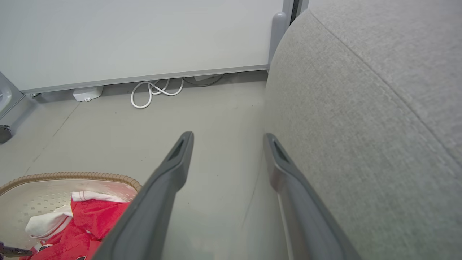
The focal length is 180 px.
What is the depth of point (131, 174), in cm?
45.2
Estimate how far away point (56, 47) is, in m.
0.51
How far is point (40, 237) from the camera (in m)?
0.30
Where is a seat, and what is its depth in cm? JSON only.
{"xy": [360, 108], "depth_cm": 12.2}
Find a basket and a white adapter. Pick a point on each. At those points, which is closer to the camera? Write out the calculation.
Basket: at (72, 176), depth: about 28.2 cm
White adapter: at (86, 94), depth: about 65.7 cm
Depths: 28.2 < 65.7
Answer: basket
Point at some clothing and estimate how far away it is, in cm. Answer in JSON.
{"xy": [93, 220], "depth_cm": 28.6}
